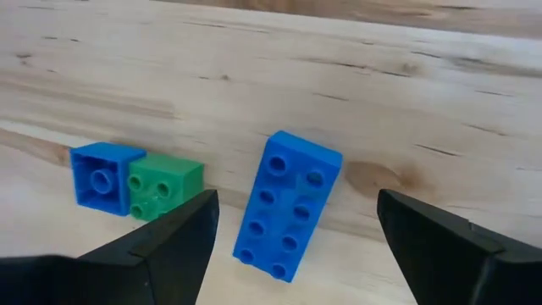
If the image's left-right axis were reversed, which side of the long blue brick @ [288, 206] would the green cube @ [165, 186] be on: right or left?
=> right
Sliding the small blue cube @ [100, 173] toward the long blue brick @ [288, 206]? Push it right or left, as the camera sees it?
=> right
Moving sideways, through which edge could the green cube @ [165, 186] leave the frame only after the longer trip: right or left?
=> right
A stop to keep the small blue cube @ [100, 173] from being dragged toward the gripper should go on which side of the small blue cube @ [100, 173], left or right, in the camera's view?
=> right
